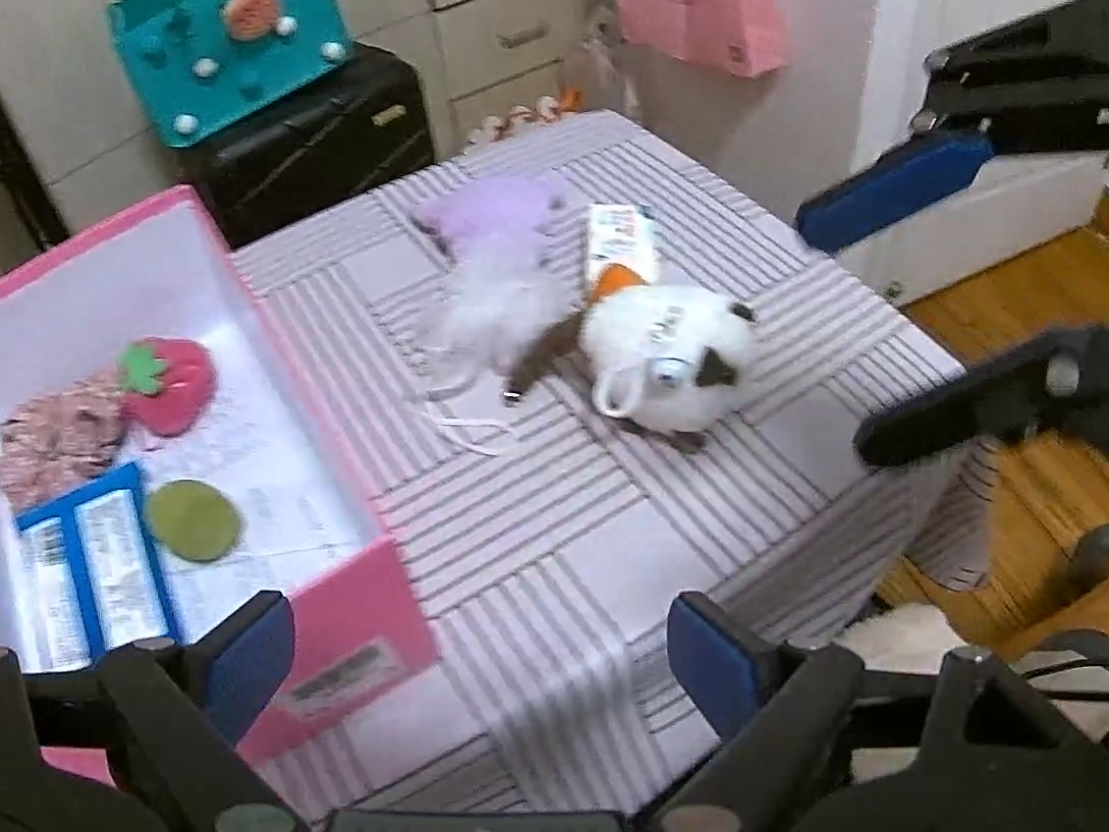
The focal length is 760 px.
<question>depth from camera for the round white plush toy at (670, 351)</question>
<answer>The round white plush toy at (670, 351) sits about 13.5 in away.</answer>
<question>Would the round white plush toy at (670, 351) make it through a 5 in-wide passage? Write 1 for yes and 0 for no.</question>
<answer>1</answer>
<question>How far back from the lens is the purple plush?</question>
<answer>The depth is 18.6 in.</answer>
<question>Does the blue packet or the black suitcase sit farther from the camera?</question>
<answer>The black suitcase is farther.</answer>
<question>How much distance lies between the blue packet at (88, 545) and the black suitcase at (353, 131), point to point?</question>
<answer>Somewhere around 31.5 in.</answer>
